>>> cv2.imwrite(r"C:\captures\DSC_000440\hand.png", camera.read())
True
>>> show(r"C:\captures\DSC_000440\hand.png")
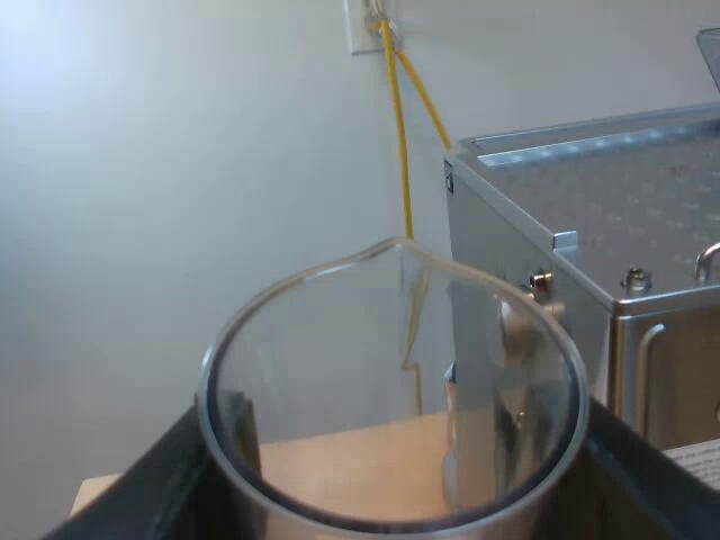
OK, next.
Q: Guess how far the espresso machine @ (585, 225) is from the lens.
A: 30.1 cm, roughly.
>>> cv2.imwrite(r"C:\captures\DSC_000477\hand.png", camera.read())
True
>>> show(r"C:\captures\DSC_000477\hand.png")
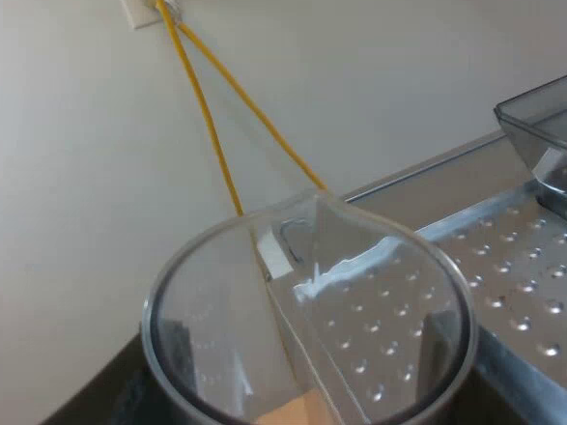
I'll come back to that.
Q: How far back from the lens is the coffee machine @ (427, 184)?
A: The camera is 38.2 cm from the coffee machine @ (427, 184).
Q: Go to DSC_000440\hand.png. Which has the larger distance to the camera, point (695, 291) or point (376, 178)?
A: point (376, 178)
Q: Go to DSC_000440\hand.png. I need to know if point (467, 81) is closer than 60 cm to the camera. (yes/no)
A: no
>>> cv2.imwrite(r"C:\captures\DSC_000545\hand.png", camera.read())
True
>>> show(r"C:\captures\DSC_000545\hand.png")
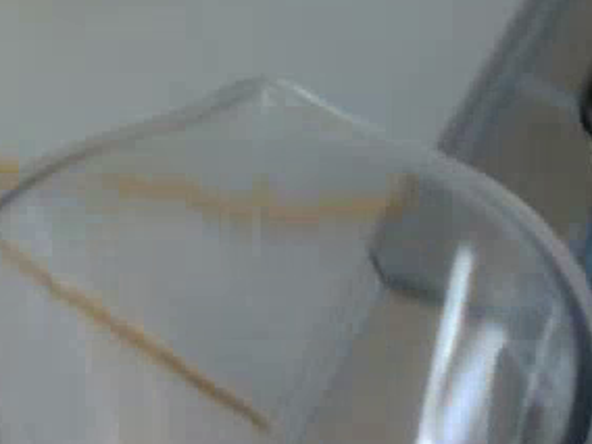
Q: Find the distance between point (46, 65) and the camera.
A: Looks like 98.5 cm.
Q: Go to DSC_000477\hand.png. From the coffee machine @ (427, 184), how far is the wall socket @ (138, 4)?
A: Around 69.5 cm, point to point.
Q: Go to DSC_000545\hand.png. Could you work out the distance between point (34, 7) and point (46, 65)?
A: Looks like 4.7 cm.
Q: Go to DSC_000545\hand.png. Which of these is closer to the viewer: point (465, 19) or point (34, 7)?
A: The nearer one is point (34, 7).
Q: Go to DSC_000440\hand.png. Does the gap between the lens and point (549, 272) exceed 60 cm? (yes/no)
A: no
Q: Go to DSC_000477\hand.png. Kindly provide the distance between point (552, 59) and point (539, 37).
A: Around 5.7 cm.
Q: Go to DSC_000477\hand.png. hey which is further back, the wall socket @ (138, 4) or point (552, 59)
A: The farther one is point (552, 59).
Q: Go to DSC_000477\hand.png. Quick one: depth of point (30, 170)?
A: I'd say 95.5 cm.
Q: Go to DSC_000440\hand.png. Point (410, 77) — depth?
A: Roughly 107.8 cm from the viewpoint.
